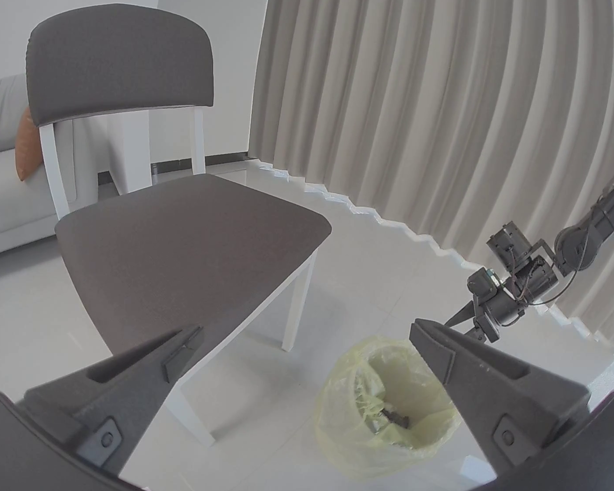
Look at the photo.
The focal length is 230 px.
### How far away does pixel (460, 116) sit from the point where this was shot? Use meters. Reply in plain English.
Around 0.953 metres.

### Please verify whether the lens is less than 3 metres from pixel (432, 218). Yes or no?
Yes

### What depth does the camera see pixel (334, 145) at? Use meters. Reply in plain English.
Approximately 1.521 metres.

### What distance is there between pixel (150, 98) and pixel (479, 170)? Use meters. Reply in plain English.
Approximately 1.416 metres.

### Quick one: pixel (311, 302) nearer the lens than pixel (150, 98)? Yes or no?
No

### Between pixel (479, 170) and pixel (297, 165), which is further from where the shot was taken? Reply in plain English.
Pixel (297, 165) is the farther one.

